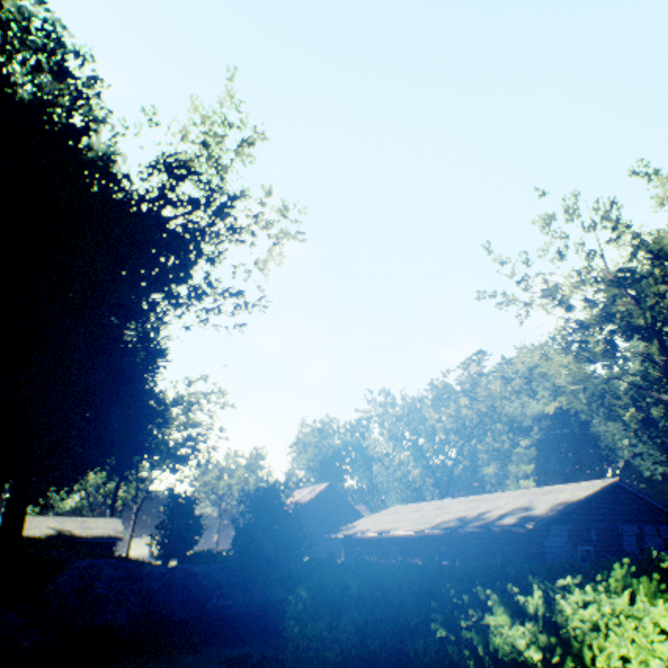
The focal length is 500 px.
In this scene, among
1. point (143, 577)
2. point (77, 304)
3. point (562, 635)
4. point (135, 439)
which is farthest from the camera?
point (135, 439)

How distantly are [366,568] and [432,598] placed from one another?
9.70 m

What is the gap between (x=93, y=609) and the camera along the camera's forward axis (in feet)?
52.1

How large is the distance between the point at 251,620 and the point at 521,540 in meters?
12.5

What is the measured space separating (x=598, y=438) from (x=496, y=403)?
87.9ft

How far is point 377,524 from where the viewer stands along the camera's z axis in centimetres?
3427

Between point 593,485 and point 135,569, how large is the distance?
2087 centimetres

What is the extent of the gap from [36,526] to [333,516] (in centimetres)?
3162

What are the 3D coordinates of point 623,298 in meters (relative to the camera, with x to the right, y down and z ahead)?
(19.78, -2.30, 32.75)

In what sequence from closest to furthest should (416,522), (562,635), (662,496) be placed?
(562,635)
(416,522)
(662,496)

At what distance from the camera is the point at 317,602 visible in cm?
865

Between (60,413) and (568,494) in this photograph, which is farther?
(60,413)

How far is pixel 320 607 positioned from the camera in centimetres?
841

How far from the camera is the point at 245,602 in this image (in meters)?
18.0

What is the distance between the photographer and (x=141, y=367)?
42.4 meters

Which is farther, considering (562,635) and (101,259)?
(101,259)

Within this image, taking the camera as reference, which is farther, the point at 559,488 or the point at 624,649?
the point at 559,488

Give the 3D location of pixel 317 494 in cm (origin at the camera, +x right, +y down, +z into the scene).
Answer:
(-192, 2059, 6279)

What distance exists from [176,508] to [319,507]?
2498 cm

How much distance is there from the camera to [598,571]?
39.2 ft

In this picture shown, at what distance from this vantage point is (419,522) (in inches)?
1157

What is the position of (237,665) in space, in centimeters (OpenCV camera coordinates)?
(-243, 851, 1259)

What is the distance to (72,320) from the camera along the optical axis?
2311 cm
